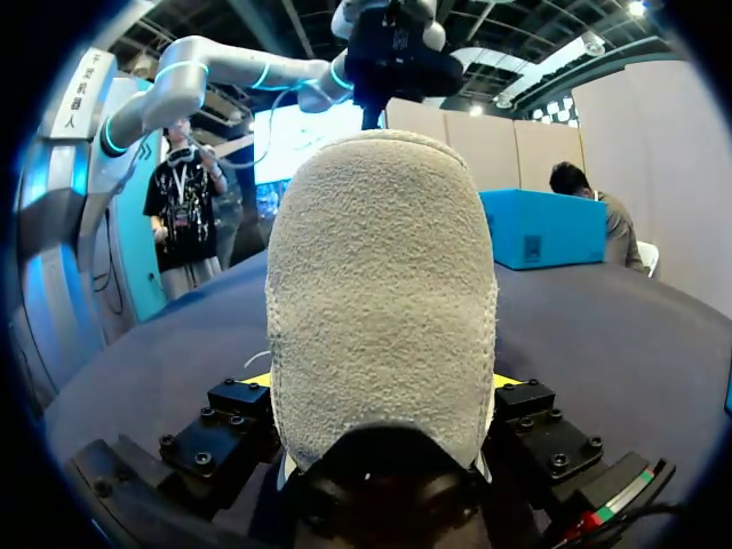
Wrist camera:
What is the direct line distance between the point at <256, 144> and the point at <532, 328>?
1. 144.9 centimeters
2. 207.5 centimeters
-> 2
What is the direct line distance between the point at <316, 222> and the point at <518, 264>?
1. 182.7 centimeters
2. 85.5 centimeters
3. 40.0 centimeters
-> 3
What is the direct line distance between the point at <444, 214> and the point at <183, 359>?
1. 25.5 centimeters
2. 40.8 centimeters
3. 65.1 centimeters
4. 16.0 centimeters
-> 1
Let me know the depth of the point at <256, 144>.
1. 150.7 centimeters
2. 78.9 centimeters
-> 1
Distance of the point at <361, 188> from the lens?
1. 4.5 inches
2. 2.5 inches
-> 2
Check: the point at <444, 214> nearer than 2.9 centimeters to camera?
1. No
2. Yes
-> 1
